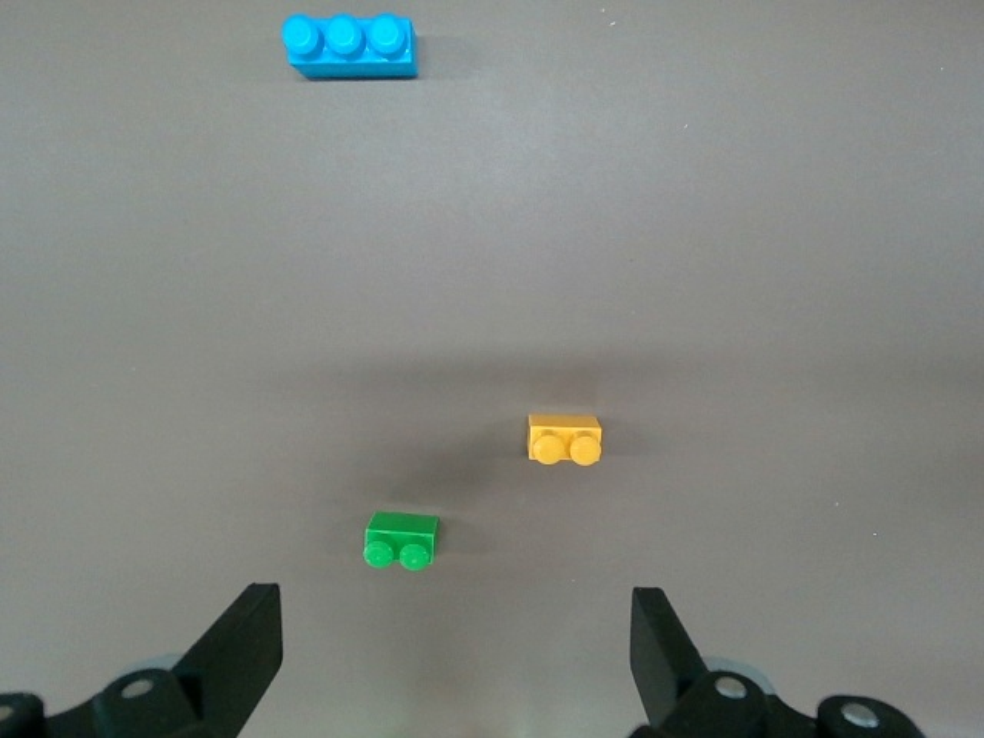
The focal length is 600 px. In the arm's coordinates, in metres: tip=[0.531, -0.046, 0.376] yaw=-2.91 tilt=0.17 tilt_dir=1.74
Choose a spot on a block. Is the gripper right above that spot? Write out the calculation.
Block: pixel (340, 46)
Going straight down, the gripper lands at: (489, 335)
Error right in the picture: about -0.105 m
Error up in the picture: about 0.229 m
Picture right, in the arm's axes = (cos(yaw), sin(yaw)) = (cos(-2.91), sin(-2.91)) = (-0.973, -0.230)
Picture up, in the arm's axes = (-sin(yaw), cos(yaw)) = (0.230, -0.973)
Move = error right * picture right + error up * picture up = -0.105 * (-0.973, -0.230) + 0.229 * (0.230, -0.973) = (0.155, -0.199) m
New position = tip + move = (0.531, -0.046) + (0.155, -0.199) = (0.686, -0.245) m
Length of the move = sqrt(0.155^2 + (-0.199)^2) = 0.252 m
Lined up (within 0.02 m)? 0.252 >= 0.02, so no
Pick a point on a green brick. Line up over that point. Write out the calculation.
Green brick: pixel (405, 537)
Going straight down, the gripper lands at: (489, 335)
Error right in the picture: about -0.080 m
Error up in the picture: about -0.177 m
Picture right, in the arm's axes = (cos(yaw), sin(yaw)) = (cos(-2.91), sin(-2.91)) = (-0.973, -0.230)
Picture up, in the arm's axes = (-sin(yaw), cos(yaw)) = (0.230, -0.973)
Move = error right * picture right + error up * picture up = -0.080 * (-0.973, -0.230) + (-0.177) * (0.230, -0.973) = (0.037, 0.191) m
New position = tip + move = (0.531, -0.046) + (0.037, 0.191) = (0.568, 0.145) m
Length of the move = sqrt(0.037^2 + 0.191^2) = 0.195 m
Lined up before moving (within 0.02 m)? 0.195 >= 0.02, so no
